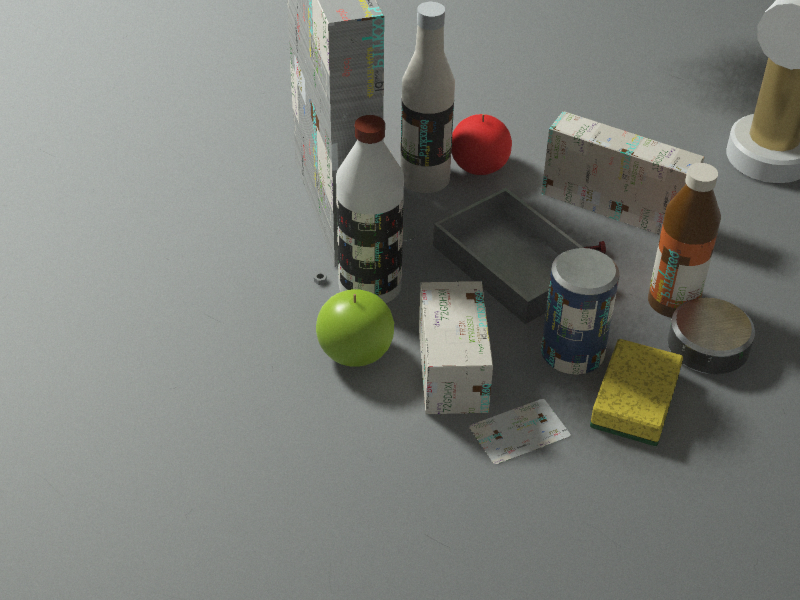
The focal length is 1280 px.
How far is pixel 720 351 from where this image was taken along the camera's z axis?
129.0cm

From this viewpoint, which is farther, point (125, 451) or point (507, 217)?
point (507, 217)

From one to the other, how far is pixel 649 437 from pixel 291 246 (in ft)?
1.51

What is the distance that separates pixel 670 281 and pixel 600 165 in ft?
0.59

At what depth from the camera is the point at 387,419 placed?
1264mm

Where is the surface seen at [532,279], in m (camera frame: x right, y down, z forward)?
(0.146, -0.023, 1.408)

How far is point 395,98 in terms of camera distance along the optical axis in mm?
1656

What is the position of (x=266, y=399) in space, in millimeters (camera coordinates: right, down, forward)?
(-134, 100, 1280)

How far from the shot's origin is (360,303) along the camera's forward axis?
1276mm

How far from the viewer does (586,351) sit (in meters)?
1.28

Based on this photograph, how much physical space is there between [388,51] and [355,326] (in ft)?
1.95

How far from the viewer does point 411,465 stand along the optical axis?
1.22 m

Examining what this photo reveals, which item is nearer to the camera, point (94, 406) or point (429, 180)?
point (94, 406)

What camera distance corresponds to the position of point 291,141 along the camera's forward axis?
1.59m

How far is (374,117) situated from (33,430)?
0.45 metres

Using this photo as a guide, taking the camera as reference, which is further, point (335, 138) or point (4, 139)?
point (4, 139)

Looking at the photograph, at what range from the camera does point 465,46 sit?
174.6 cm
